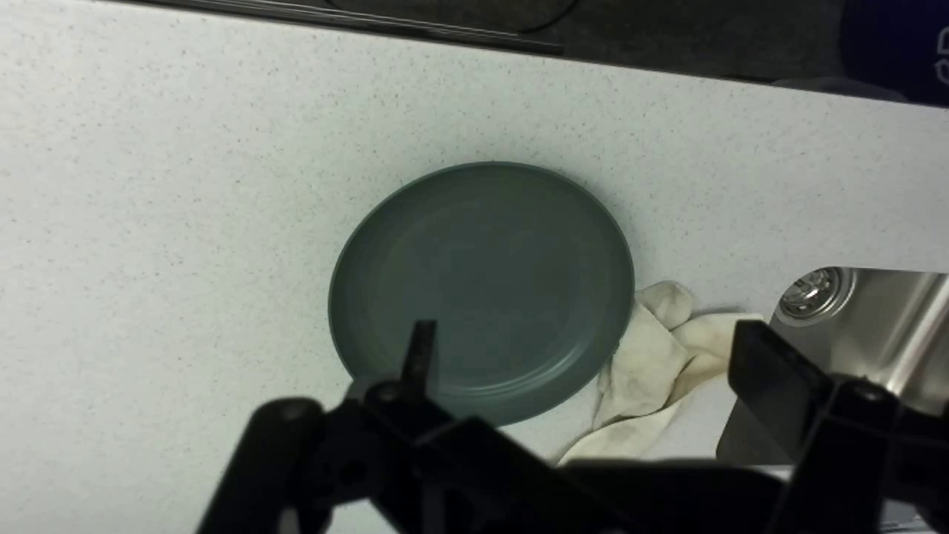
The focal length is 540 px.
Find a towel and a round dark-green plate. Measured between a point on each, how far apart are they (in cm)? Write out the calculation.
Towel: at (673, 351), depth ~ 47.2 cm
Round dark-green plate: at (489, 251), depth ~ 45.3 cm
Difference across the image ~ 18.2 cm
Depth difference = 47.2 - 45.3 = 1.9 cm
Straight-line distance = sqrt(difference across the image**2 + depth difference**2) = sqrt(18.2**2 + 1.9**2) = 18.3 cm
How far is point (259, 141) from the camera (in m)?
0.393
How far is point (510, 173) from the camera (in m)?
0.415
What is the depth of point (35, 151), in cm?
37.6
